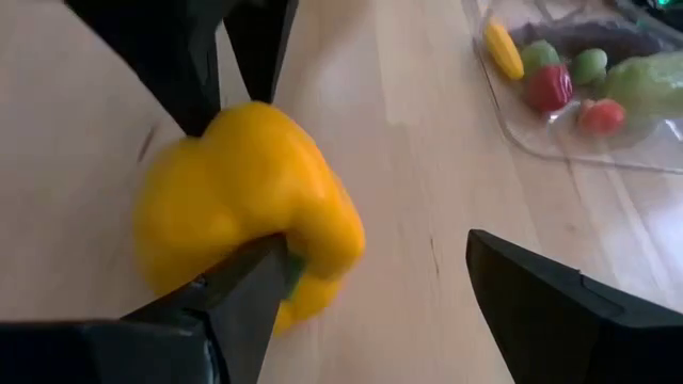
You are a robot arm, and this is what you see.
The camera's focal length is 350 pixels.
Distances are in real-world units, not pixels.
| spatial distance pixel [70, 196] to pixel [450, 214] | 7.9 inches |
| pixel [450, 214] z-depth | 8.2 inches |
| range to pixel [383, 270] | 7.1 inches |
